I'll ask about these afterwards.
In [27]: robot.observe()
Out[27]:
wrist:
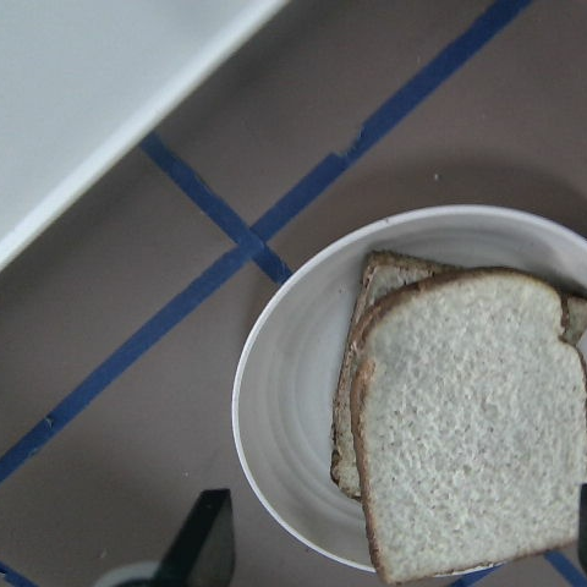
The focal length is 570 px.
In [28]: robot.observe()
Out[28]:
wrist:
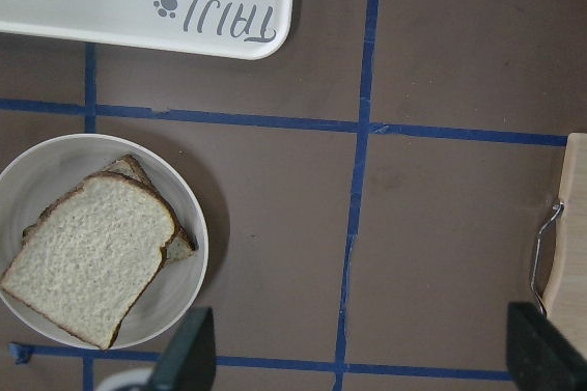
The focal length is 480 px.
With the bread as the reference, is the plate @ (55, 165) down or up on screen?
up
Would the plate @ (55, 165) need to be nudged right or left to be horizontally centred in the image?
right
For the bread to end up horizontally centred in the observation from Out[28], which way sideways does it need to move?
right
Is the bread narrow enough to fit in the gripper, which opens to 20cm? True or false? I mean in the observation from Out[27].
True.
